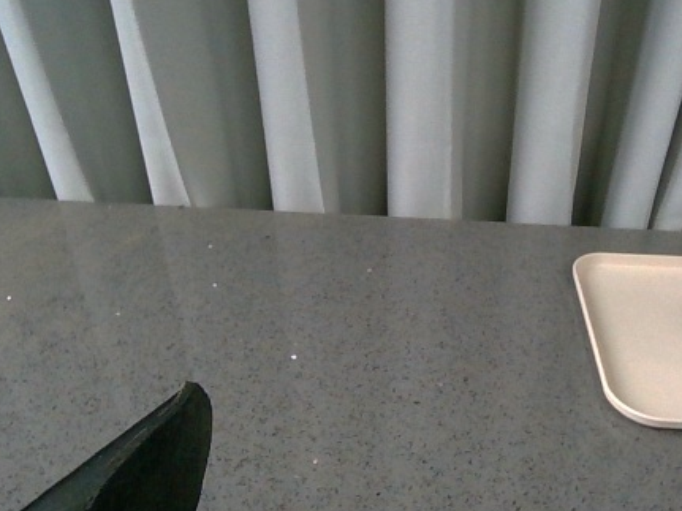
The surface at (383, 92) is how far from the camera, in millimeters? I'd estimate 663mm.
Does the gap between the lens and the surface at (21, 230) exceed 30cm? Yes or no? yes
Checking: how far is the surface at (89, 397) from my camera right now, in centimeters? The camera is 46.4cm from the surface at (89, 397).
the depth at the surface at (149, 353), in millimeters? Around 505mm.
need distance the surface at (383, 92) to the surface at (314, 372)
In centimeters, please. Around 32.6cm, point to point.
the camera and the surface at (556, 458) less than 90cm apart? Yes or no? yes
